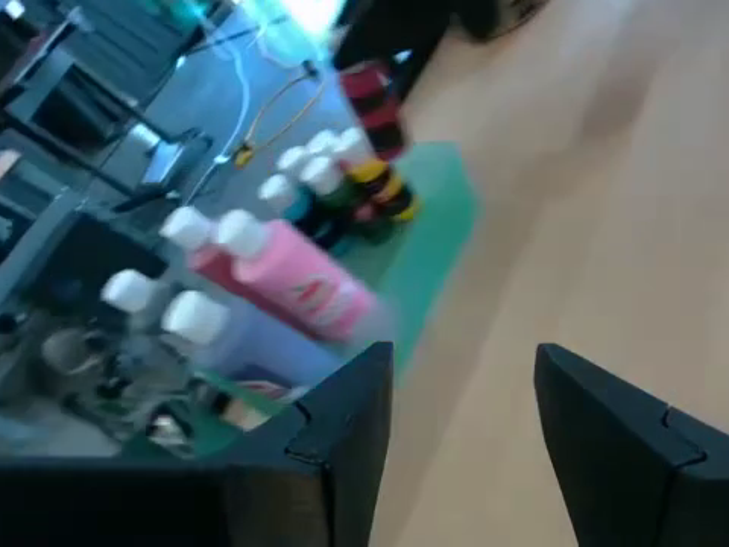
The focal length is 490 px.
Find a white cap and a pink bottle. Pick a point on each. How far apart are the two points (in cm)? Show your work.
White cap: pixel (195, 316), depth: about 28.8 cm
Pink bottle: pixel (286, 271), depth: about 32.3 cm
Difference across the image: about 5.2 cm
Depth difference = 32.3 - 28.8 = 3.5 cm
Distance = sqrt(difference across the image^2 + depth difference^2) = sqrt(5.2^2 + 3.5^2) = 6.3 cm
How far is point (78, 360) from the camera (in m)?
1.65
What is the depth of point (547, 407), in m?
0.10
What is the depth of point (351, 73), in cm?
32.0
